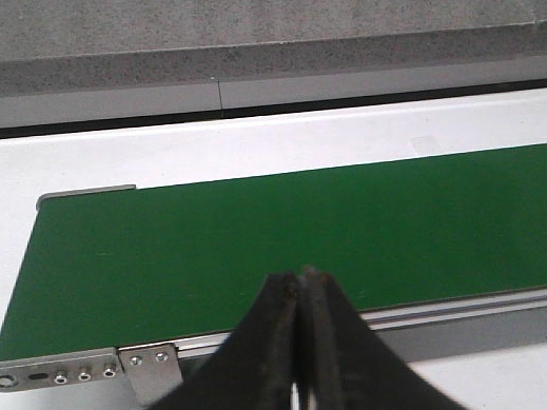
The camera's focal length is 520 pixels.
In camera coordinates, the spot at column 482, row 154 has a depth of 45 centimeters.
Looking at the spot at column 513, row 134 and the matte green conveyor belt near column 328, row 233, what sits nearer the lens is the matte green conveyor belt near column 328, row 233.
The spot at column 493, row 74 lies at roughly 64 centimeters from the camera.
